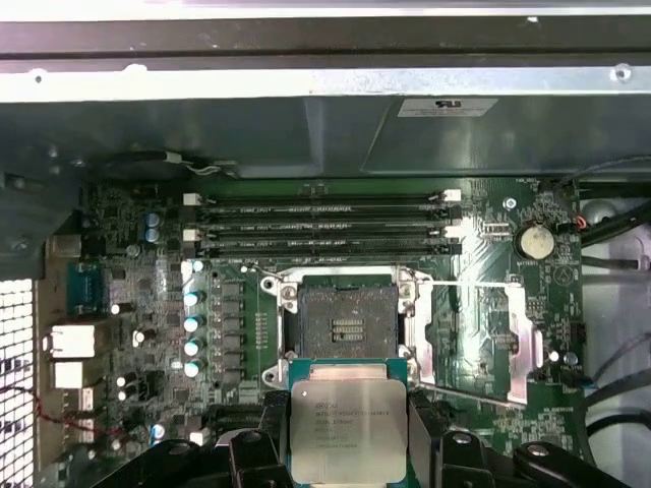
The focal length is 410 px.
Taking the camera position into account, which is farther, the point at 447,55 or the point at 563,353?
the point at 563,353

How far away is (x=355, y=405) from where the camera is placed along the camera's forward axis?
14.7 centimetres

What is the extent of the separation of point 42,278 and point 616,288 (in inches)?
13.43

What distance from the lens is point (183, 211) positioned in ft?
0.749

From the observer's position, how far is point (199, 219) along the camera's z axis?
9.05 inches

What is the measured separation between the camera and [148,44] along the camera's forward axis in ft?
0.307

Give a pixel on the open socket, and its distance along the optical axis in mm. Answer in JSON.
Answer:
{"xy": [346, 320], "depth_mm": 239}

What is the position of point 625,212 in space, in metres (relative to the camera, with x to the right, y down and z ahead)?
(0.194, -0.023, 0.257)

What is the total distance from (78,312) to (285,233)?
12.9 cm

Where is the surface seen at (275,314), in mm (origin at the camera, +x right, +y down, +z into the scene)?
(-29, 40, 242)

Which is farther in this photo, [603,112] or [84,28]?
[603,112]

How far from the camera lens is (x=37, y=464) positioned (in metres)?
0.204

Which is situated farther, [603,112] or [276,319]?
[276,319]

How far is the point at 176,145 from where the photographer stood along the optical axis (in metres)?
0.184

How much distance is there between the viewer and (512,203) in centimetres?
24.3

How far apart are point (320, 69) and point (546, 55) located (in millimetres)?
54

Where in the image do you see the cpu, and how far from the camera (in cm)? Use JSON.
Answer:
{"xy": [345, 430], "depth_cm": 14.7}

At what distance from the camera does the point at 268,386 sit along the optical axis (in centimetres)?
24.1

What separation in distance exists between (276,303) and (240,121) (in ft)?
0.406
